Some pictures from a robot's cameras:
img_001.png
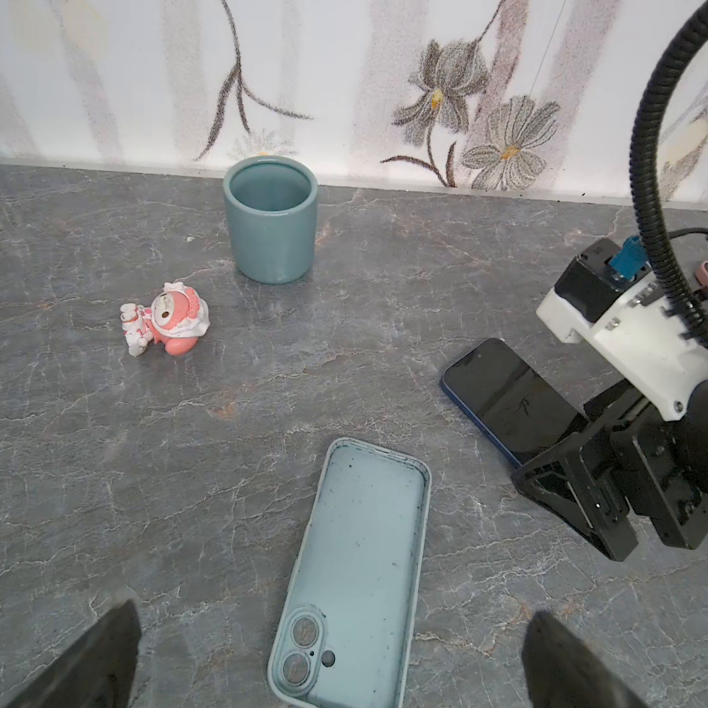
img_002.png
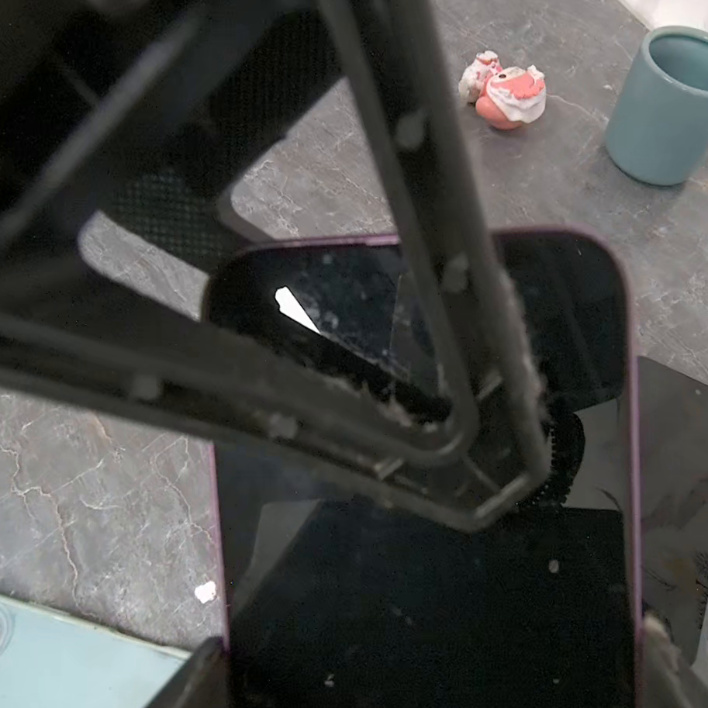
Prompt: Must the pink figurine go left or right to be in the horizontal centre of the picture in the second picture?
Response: left

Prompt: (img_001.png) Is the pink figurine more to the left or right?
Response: left

